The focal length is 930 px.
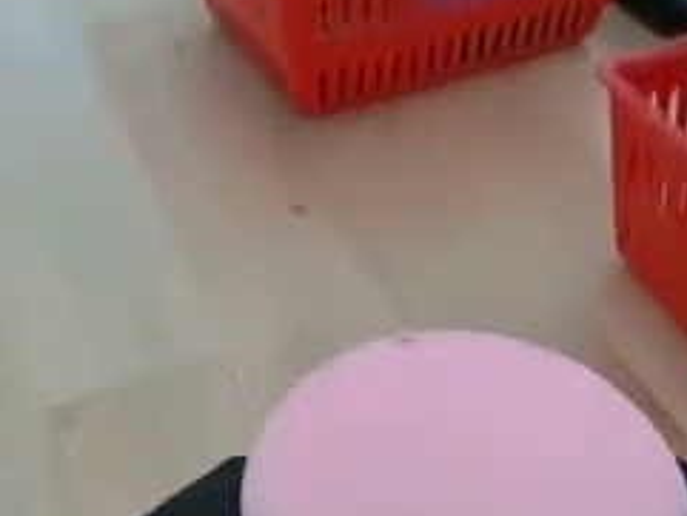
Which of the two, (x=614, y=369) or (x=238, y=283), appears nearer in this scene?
(x=614, y=369)

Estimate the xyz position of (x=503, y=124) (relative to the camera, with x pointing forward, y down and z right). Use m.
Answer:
(0.320, -0.045, 0.055)

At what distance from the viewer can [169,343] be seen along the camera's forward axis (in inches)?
9.61

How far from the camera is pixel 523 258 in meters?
0.268

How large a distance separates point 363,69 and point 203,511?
0.812 ft

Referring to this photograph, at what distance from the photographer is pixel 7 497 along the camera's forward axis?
0.208 metres

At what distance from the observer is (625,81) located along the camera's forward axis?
0.237m

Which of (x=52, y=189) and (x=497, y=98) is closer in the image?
(x=52, y=189)

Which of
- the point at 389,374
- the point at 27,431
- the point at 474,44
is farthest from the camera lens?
the point at 474,44

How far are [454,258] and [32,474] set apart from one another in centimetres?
12.9

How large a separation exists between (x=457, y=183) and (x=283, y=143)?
0.061m

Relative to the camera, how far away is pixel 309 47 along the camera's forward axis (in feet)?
0.989

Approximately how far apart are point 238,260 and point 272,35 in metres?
0.084

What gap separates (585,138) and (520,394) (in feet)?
0.771

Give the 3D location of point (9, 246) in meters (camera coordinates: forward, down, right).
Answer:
(0.276, -0.003, -0.098)

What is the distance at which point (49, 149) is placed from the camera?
31.4 centimetres

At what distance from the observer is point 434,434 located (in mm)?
90

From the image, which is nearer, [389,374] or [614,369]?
[389,374]

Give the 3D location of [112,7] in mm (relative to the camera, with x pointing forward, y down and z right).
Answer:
(391, -102, -95)

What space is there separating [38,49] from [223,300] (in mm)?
165

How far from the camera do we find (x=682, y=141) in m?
0.209

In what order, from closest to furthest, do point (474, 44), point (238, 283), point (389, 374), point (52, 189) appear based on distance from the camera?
1. point (389, 374)
2. point (238, 283)
3. point (52, 189)
4. point (474, 44)

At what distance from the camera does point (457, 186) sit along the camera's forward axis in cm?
29.3
